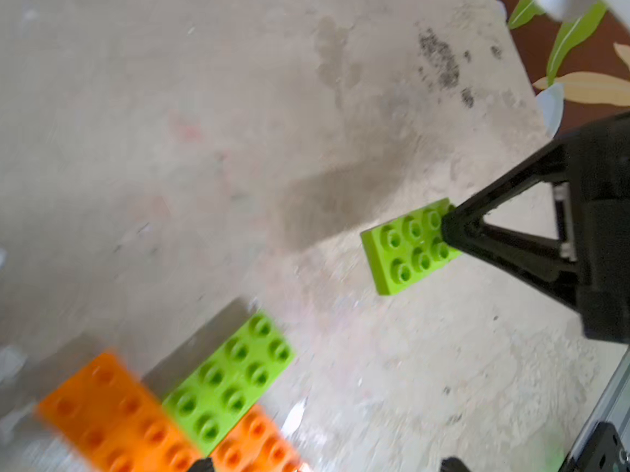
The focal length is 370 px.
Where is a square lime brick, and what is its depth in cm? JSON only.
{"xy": [407, 247], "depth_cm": 18.4}
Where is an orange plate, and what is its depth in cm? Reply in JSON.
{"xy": [102, 409], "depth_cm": 15.2}
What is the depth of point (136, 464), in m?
0.15
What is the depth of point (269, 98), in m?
0.25
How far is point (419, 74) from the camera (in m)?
0.34
